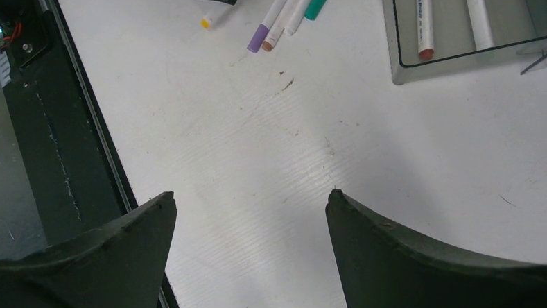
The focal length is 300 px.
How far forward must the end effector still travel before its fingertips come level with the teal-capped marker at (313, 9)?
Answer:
0.255 metres
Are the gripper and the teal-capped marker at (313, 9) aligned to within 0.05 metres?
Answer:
No
